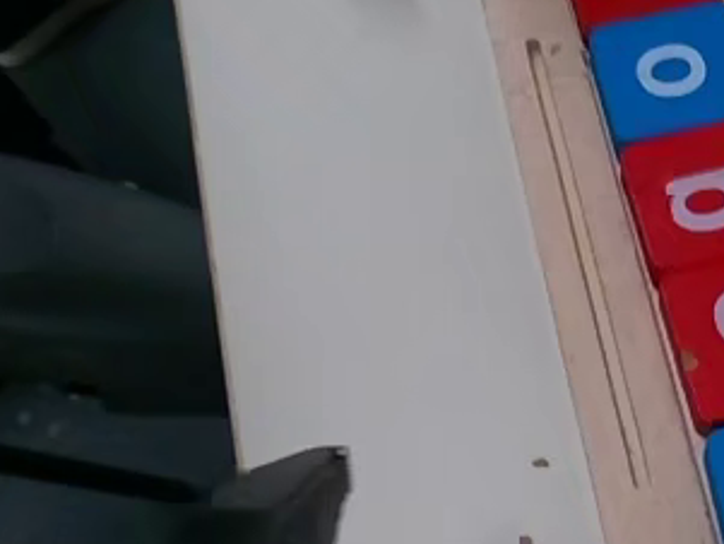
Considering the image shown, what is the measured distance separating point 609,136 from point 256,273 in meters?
0.08

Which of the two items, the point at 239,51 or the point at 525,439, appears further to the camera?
the point at 239,51

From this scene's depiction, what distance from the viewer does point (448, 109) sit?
0.724ft

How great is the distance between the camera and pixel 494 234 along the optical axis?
201mm

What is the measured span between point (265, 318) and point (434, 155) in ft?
0.17

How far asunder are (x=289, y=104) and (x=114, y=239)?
8.26 inches

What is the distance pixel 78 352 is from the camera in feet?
1.40

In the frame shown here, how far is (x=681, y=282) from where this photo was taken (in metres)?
0.17

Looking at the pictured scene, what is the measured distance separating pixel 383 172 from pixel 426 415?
6.0 centimetres

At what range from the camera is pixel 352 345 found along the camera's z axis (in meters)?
0.20

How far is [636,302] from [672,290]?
1.1 cm

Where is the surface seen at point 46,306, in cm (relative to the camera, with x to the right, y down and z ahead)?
(-12.6, 1.5, 40.7)

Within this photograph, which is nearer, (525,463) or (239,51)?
(525,463)

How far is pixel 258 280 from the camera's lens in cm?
21.5

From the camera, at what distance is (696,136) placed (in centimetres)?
17.9

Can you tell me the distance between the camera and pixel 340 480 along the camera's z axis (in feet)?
0.34

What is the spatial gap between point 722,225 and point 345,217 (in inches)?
3.28

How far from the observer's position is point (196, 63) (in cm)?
25.2

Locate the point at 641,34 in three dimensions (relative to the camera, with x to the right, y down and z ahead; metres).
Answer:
(0.057, -0.048, 0.193)

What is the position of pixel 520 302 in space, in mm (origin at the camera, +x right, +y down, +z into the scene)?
(32, 6, 192)
